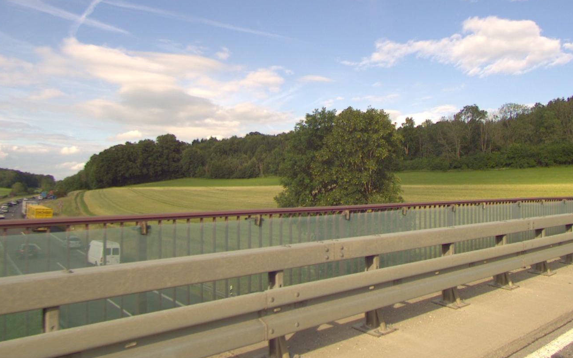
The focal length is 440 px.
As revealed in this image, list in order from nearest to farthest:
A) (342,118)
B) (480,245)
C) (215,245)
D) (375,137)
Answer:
(480,245) < (375,137) < (342,118) < (215,245)

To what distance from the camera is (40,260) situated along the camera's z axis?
4586cm

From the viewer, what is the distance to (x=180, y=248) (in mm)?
49066

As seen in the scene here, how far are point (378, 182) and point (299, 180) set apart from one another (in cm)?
646

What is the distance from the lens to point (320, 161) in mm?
34678

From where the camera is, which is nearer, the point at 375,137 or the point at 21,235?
the point at 375,137

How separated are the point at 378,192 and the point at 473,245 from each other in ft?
98.4

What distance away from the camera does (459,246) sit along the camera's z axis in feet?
22.1

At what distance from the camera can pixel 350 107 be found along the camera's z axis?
3391 centimetres

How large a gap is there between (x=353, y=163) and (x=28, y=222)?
2792 inches

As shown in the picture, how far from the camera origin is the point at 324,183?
37706 millimetres

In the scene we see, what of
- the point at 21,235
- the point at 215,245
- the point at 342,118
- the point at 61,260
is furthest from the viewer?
the point at 21,235

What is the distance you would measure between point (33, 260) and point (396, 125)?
3839 centimetres

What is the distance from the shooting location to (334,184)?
3902 cm

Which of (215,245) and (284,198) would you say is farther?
(215,245)

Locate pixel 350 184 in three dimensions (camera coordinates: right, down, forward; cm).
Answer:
(466, 36, 3187)

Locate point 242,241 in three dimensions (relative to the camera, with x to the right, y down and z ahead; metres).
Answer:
(-5.48, 7.62, 55.98)

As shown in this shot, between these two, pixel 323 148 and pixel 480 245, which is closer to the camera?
pixel 480 245

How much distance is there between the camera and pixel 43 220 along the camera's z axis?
2906 inches

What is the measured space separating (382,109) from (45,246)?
154 ft

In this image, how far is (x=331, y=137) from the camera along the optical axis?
3404 centimetres

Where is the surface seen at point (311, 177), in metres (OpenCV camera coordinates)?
(2.08, -0.16, 35.26)

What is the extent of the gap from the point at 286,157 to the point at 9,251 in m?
37.5
